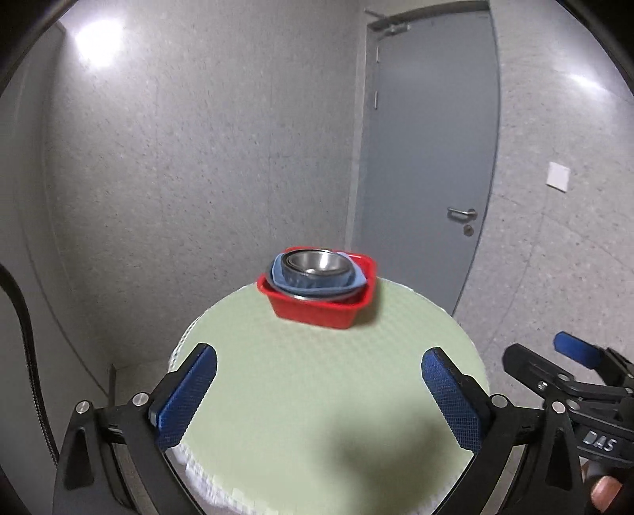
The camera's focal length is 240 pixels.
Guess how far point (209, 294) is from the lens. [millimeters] The range from the camera to point (209, 294) is 1501 millimeters.
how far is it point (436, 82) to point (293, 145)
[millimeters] From point (436, 82) to point (293, 145) it is 934 millimeters.
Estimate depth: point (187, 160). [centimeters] The range from the camera to point (187, 160) is 108.6 centimeters.
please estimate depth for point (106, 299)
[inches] The range from the camera to point (106, 299) is 43.8 inches.
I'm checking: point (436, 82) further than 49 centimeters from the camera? Yep
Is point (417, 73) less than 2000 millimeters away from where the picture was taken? Yep
